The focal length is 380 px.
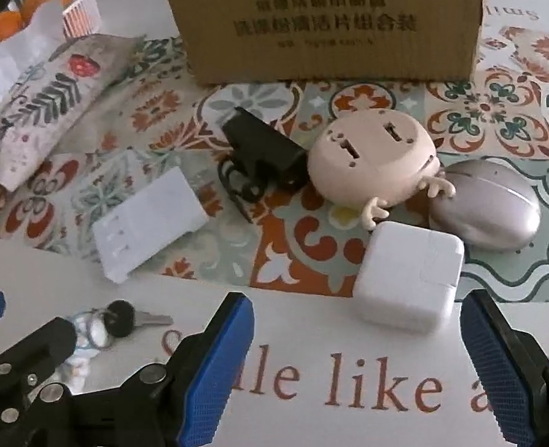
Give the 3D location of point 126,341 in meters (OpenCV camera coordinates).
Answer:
(-0.089, 0.068, 0.203)

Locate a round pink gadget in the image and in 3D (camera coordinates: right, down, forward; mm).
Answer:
(371,157), at (49, -33, 184)

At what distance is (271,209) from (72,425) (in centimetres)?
17.3

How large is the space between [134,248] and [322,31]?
191mm

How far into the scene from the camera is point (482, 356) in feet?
0.291

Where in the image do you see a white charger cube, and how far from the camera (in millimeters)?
[408, 276], 152 millimeters

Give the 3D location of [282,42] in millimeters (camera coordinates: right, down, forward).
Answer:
(1, -133, 259)

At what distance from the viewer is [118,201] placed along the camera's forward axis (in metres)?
0.267

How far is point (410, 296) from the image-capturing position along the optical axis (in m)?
0.148

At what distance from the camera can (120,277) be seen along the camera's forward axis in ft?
0.713

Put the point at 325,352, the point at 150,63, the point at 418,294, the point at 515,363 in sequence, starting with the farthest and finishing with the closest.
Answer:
1. the point at 150,63
2. the point at 325,352
3. the point at 418,294
4. the point at 515,363

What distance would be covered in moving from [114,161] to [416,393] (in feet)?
0.897

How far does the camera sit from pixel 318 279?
19.5 centimetres

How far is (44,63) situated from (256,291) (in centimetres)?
32.9

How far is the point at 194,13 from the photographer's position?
0.829ft

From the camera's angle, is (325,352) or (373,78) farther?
(373,78)

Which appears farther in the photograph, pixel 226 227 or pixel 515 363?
pixel 226 227

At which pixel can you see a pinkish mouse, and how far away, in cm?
(485, 212), 16.3 cm

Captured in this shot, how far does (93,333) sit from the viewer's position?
0.624 ft

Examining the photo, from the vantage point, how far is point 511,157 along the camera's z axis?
204 mm
